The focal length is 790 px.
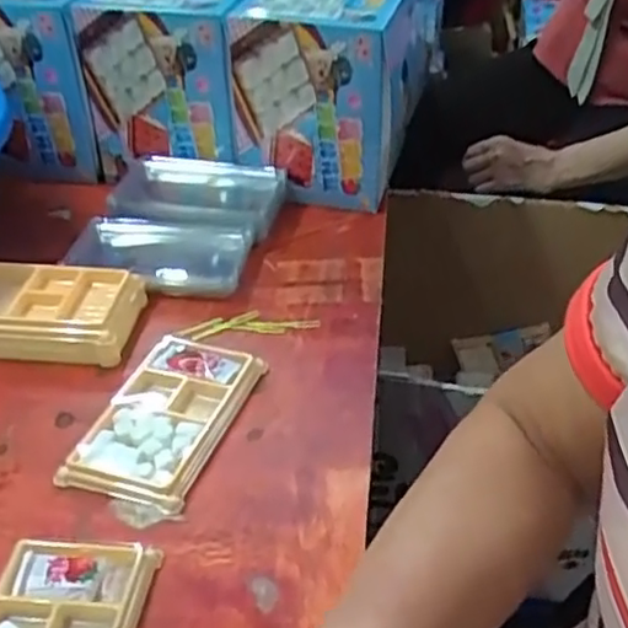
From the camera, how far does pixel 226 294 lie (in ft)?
2.048

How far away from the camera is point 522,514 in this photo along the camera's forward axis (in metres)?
0.339

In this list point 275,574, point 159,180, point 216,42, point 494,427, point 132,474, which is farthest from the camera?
point 159,180

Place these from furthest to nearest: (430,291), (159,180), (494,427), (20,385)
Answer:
(430,291)
(159,180)
(20,385)
(494,427)

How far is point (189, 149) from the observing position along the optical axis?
2.419ft

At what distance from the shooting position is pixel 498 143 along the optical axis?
1.060 meters

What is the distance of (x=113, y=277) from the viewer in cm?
60.7

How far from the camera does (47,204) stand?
29.77 inches

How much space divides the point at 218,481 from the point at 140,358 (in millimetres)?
131

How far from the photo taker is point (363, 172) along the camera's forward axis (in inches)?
28.25

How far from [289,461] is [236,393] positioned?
66mm

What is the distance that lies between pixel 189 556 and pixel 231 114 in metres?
0.423

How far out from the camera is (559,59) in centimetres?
118.3

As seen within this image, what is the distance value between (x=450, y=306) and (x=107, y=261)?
0.578 m

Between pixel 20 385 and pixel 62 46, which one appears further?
pixel 62 46

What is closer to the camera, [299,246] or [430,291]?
[299,246]

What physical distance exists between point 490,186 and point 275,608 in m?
0.762

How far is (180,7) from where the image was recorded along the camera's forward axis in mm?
681

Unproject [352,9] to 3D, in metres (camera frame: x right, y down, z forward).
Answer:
(0.032, -0.253, 0.669)

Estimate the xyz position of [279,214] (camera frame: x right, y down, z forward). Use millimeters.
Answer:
(-30, -88, 713)

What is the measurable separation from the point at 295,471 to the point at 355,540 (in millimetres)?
63

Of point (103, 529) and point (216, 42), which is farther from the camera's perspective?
point (216, 42)

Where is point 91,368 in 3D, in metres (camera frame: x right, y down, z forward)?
(-0.156, 0.038, 0.562)
